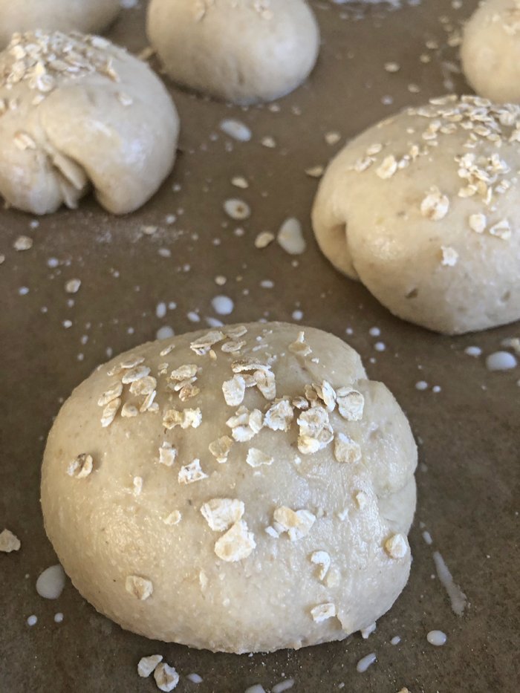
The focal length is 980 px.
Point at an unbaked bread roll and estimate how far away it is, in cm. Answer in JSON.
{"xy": [235, 489], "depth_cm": 21.5}
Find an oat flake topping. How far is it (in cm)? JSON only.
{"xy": [222, 513], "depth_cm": 21.3}
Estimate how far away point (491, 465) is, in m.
0.28
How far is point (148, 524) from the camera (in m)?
0.22
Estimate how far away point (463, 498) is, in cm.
26.9
